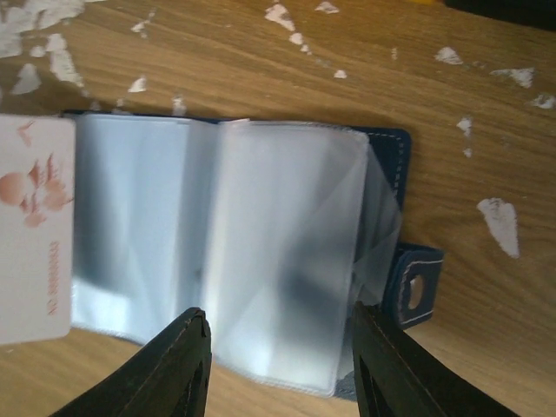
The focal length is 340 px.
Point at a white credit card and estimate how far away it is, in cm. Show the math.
Position in the image: (37, 145)
Edge pixels: (37, 117), (37, 340)
Size in pixels = 340 − 117 = 223 px
True size ≈ 8.7 cm
Distance = focal length × true size ÷ size in pixels = 340 × 8.7 ÷ 223 = 13.3 cm
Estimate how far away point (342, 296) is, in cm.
11.5
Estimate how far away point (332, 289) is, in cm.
11.6
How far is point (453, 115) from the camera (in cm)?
12.2
